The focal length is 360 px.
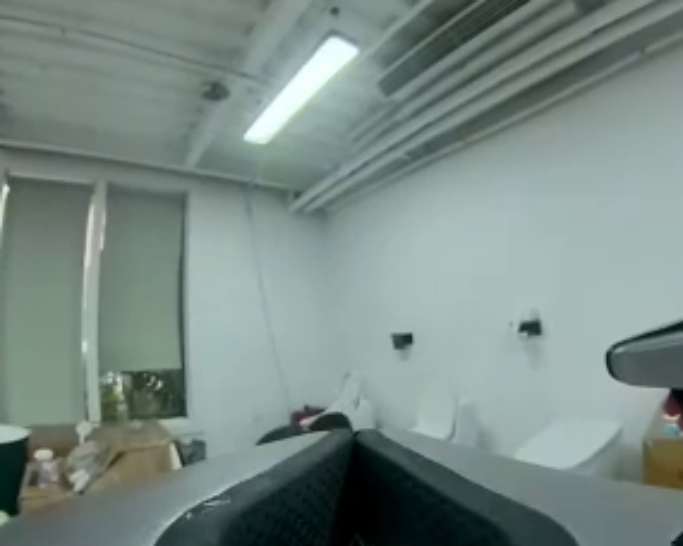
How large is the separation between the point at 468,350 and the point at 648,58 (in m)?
2.295

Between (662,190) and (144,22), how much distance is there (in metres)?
3.070

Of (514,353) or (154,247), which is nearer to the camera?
(514,353)

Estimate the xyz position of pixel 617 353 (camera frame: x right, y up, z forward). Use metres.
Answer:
(0.168, -0.051, 0.189)

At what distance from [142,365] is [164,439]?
1.509 metres

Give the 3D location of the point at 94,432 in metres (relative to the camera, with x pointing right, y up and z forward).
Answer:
(-1.530, -1.010, 1.919)

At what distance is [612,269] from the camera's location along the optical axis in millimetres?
1826

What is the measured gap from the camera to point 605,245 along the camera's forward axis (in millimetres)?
1859

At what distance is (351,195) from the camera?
12.068ft

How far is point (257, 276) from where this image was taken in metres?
3.585

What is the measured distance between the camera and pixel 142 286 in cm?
302.6

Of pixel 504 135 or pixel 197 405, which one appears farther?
pixel 197 405

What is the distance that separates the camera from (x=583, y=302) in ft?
6.429

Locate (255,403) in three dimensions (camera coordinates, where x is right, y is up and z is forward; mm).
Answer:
(-822, -1256, 3329)

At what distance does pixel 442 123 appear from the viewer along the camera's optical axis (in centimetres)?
237.5

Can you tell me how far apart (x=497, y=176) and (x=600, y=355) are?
138.5 centimetres

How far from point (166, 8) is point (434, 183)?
2.280m

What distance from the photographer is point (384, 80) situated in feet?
7.078

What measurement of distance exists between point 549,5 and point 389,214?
2122mm

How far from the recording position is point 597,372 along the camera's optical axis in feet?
6.131

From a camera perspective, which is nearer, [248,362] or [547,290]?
[547,290]
